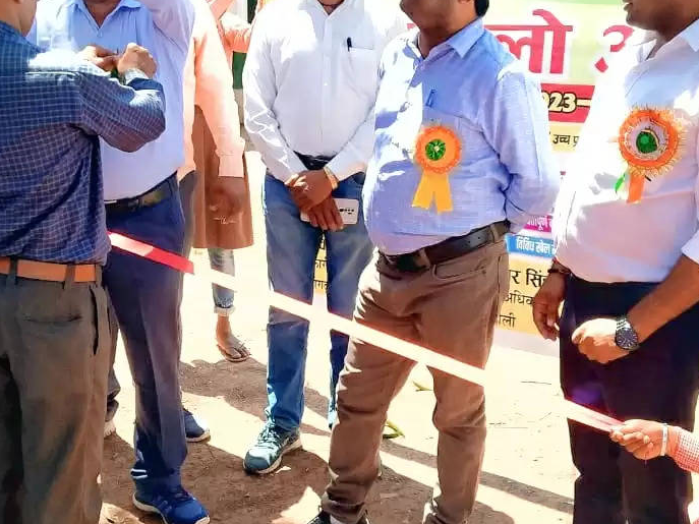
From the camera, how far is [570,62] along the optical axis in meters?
4.59

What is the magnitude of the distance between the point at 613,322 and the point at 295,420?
81.1 inches

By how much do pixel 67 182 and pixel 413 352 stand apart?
1088 millimetres

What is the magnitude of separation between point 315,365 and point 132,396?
0.98 m

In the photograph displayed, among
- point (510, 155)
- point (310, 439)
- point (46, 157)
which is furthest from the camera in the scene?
point (310, 439)

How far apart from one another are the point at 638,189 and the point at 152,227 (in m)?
1.72

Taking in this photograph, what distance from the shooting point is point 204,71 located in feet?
14.1

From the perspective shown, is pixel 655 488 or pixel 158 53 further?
pixel 158 53

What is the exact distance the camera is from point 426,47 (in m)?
3.21

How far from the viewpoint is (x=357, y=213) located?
418 centimetres

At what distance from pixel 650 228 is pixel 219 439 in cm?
256

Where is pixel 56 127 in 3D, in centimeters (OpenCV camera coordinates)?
(-74, -34, 256)

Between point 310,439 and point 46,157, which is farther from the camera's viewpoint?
point 310,439

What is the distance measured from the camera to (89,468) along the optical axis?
113 inches

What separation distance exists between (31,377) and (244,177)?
1.94 m

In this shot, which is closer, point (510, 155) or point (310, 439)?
point (510, 155)

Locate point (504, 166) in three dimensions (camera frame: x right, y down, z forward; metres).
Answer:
(0.49, -0.30, 3.16)

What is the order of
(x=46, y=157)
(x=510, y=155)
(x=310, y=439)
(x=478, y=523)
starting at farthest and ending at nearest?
(x=310, y=439)
(x=478, y=523)
(x=510, y=155)
(x=46, y=157)

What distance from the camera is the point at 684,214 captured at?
8.35 ft

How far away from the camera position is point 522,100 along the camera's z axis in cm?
308

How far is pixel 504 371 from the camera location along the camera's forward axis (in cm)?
530

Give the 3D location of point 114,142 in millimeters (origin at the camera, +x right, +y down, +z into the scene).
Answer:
(-618, -315, 2684)

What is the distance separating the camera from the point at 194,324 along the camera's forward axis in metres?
5.98
